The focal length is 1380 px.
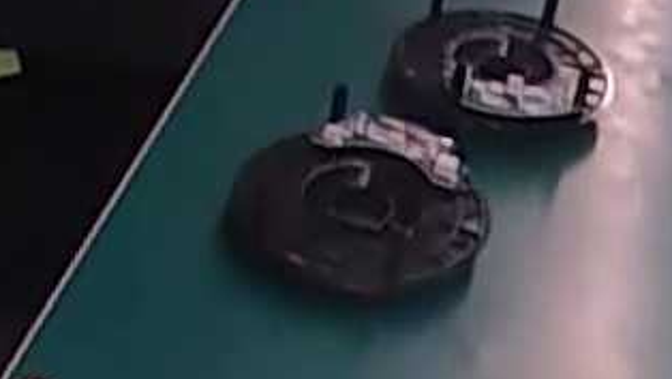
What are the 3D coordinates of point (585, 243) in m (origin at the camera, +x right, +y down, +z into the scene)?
(0.106, 0.023, 0.587)

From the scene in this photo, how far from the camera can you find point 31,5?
92.2 centimetres

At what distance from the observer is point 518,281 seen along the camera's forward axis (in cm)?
56.0

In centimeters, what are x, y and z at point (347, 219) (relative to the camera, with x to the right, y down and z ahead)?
(0.5, 1.2, 56.5)

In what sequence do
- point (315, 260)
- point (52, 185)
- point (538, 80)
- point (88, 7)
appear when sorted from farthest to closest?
point (52, 185) > point (88, 7) > point (538, 80) > point (315, 260)

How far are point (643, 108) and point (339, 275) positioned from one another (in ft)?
0.727

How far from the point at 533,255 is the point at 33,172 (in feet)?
1.758

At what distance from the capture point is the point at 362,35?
90.2 cm

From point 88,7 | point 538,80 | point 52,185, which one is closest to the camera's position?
point 538,80

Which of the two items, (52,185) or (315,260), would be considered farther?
(52,185)

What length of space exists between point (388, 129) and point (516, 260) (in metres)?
0.077

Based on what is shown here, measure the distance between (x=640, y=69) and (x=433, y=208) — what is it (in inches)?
7.30

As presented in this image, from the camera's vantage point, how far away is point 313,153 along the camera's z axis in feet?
1.917

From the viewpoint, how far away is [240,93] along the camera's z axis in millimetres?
919

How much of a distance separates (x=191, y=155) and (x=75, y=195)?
0.132 metres

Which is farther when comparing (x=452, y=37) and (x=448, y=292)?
(x=452, y=37)

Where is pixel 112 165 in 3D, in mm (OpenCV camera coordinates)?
(-159, -17, 981)

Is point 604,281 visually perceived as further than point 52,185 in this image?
No

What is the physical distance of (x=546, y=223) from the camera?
599mm

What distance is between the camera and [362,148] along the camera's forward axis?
0.583 m

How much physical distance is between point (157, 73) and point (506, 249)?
0.392 metres

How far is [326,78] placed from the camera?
91.2cm

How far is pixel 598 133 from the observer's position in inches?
25.93
